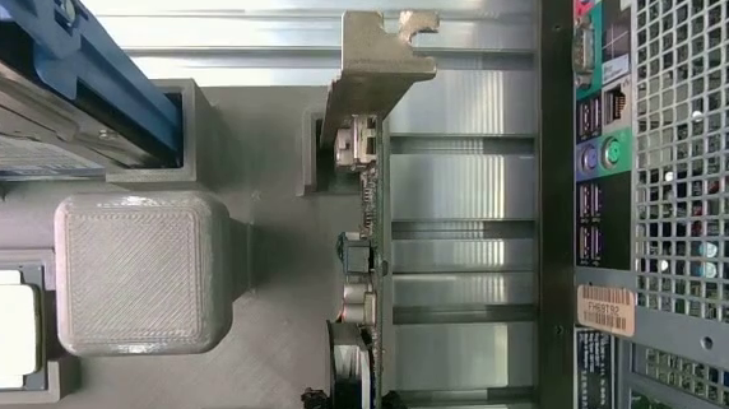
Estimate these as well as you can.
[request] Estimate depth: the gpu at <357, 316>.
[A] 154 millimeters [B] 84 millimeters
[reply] A
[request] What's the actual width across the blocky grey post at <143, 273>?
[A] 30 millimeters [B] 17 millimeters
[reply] A
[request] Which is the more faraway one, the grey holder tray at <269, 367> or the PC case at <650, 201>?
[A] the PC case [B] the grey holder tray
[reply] B
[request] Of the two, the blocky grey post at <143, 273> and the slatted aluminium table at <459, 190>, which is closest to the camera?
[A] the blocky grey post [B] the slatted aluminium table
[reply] A
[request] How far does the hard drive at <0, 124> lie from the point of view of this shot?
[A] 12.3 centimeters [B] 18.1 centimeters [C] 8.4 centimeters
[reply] A
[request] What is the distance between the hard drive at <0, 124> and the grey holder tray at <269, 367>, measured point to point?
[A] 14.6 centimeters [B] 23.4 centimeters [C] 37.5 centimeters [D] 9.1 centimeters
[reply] A
